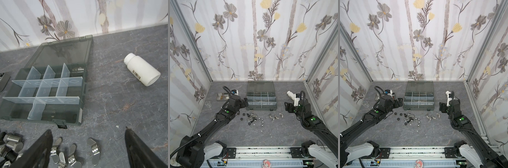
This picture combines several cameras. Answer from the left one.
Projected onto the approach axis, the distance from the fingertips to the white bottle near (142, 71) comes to 20 centimeters.
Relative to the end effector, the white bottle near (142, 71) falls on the right.
